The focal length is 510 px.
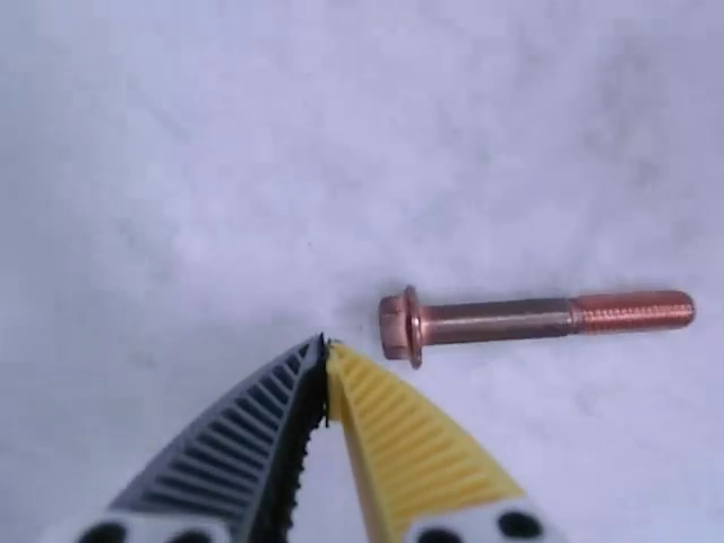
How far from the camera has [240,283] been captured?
0.453ft

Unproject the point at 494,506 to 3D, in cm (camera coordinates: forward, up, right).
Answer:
(8.0, -3.7, 2.1)

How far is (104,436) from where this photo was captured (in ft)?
0.52

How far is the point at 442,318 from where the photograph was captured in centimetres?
12.8

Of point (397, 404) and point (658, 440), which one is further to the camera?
point (658, 440)

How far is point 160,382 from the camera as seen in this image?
0.495 ft

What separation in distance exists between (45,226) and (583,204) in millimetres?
138

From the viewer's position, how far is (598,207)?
123 millimetres

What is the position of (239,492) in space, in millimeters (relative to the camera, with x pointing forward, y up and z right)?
(82, -35, -20)

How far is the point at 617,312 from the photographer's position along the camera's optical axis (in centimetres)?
12.5

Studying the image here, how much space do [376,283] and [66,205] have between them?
3.30 inches

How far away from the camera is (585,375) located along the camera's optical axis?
139mm

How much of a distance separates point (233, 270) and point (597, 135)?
0.314 ft

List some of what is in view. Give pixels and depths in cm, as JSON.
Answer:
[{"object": "copper bolt", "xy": [532, 320], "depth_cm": 12.6}]

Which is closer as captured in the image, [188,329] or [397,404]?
[397,404]

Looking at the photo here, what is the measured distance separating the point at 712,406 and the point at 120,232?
166mm

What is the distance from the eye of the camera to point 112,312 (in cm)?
14.4
